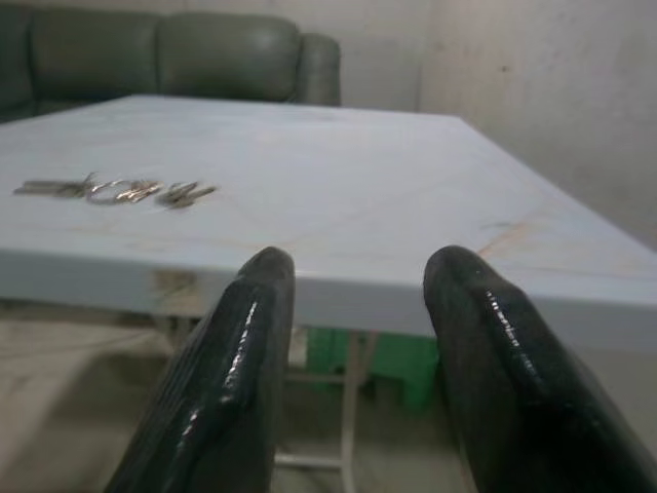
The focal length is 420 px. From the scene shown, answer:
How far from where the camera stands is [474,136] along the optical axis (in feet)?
2.630

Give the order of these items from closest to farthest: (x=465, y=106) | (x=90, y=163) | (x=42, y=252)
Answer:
(x=42, y=252) < (x=90, y=163) < (x=465, y=106)

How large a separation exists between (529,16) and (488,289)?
0.969m

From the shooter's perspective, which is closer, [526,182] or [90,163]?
[90,163]

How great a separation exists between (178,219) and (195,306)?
0.295 feet

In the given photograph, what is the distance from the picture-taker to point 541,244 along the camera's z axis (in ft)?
1.128

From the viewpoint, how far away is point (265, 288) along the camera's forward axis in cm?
7.4

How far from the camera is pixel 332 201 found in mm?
394

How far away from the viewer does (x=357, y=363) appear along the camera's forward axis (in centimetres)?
79.6

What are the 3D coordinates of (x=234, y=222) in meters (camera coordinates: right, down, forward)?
(-0.076, -0.015, 0.332)

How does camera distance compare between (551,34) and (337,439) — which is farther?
(337,439)

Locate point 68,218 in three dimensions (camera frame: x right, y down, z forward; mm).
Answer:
(-196, -17, 311)

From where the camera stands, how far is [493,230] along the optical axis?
0.366 meters

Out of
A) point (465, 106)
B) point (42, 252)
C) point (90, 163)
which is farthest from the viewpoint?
point (465, 106)

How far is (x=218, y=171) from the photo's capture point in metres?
0.449

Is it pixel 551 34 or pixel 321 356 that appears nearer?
pixel 551 34

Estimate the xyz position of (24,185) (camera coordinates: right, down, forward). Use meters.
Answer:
(-0.268, -0.048, 0.364)

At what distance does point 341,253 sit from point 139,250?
135mm

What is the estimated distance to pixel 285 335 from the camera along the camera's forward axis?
0.270 ft

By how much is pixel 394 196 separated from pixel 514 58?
64.9 centimetres

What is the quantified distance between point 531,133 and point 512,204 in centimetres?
43.4

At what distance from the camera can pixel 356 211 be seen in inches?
14.96

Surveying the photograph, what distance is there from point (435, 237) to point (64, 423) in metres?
1.030
